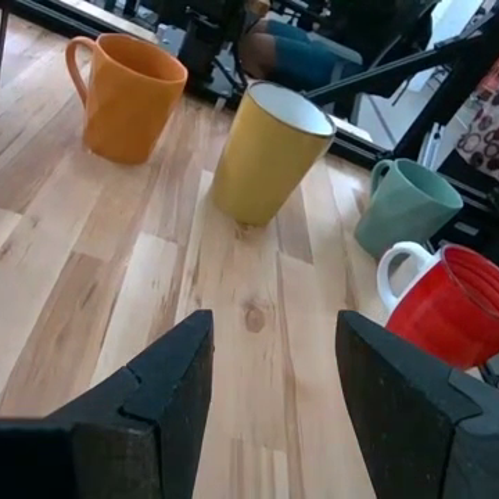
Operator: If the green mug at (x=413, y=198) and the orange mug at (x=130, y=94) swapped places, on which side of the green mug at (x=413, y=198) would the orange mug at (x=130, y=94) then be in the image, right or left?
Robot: right
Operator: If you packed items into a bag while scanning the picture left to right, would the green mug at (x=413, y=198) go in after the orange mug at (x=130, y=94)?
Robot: yes
